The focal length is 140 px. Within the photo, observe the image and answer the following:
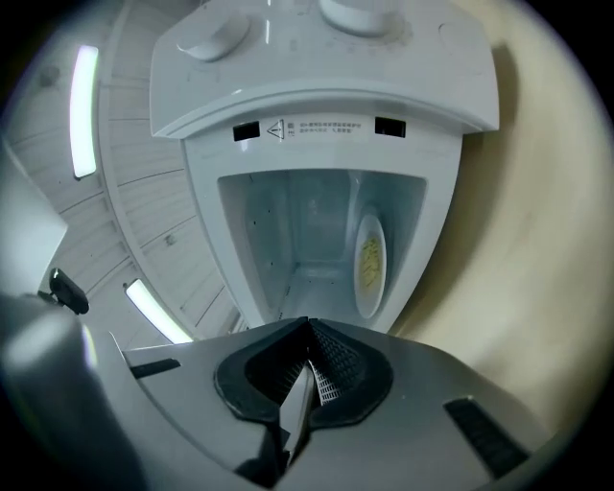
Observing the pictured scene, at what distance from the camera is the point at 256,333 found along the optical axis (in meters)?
0.076

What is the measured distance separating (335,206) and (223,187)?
11.86 inches

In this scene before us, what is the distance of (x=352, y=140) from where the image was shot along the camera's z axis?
8.5 centimetres

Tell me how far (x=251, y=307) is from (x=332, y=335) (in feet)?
0.519

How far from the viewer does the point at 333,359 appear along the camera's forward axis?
0.075 meters

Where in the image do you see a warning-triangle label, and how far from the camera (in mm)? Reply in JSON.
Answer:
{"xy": [317, 128], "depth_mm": 82}

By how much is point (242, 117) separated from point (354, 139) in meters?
0.082

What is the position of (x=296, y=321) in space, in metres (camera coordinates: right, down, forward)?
(-0.008, 0.054, 0.095)

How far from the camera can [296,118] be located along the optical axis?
0.079 metres

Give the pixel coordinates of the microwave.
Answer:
(451, 91)

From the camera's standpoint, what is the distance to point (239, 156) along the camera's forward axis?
95 mm

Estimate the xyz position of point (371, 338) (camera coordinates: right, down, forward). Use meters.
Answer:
(0.037, 0.054, 0.071)

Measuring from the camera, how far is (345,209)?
0.373m

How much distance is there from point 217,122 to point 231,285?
0.178m

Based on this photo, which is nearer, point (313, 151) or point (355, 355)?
point (355, 355)

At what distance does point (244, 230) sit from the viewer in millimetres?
160

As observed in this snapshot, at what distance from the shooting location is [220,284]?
103.18 inches

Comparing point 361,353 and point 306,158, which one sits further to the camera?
point 306,158

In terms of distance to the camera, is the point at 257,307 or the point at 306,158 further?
the point at 257,307
